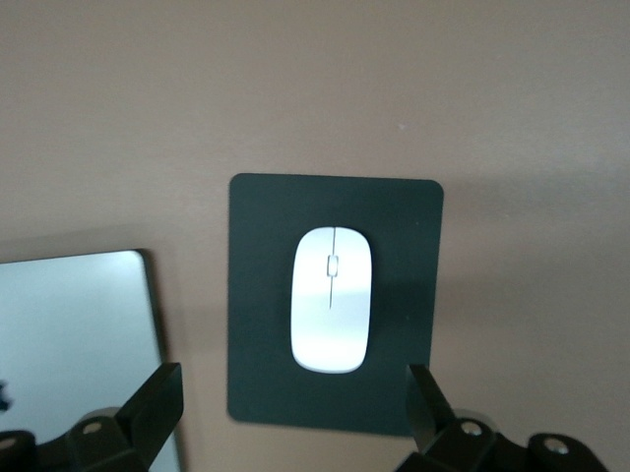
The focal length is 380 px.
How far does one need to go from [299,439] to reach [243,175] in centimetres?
22.4

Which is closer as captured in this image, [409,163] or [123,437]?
[123,437]

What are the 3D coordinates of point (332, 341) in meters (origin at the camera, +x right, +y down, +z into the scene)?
(0.011, 0.078, 0.293)

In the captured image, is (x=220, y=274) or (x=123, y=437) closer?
(x=123, y=437)

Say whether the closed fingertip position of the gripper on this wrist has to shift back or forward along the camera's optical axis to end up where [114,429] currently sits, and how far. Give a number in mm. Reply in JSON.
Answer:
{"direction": "back", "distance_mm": 60}

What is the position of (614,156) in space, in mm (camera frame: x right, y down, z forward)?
(218, -61, 278)

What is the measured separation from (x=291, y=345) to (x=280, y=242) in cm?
8.1

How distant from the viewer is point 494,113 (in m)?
0.280

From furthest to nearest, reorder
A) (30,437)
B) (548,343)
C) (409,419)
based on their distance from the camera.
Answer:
1. (548,343)
2. (409,419)
3. (30,437)

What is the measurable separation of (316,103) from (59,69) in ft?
0.674

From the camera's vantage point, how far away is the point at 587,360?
0.973ft

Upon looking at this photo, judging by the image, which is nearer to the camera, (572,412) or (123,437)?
(123,437)

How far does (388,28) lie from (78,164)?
265mm

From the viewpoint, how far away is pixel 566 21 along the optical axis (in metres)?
0.270

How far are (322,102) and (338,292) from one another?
0.144m

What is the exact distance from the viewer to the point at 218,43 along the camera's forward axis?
0.944ft

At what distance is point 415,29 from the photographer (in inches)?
10.91

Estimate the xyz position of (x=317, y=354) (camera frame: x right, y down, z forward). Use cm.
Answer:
(-0.1, 8.9, 29.5)

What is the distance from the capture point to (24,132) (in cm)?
30.6

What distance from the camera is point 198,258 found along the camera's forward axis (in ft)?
1.013

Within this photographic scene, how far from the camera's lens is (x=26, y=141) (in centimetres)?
30.7

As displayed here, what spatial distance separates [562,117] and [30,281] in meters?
0.436

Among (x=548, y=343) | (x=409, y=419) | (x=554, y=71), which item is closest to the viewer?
(x=409, y=419)

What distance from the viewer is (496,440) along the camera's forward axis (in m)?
0.101

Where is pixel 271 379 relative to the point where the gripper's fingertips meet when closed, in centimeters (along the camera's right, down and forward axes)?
(-2.9, 5.3, 15.2)

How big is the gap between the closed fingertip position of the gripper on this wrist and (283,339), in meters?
0.150

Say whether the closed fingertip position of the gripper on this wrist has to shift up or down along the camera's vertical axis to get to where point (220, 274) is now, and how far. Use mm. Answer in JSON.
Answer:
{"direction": "up", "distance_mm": 34}
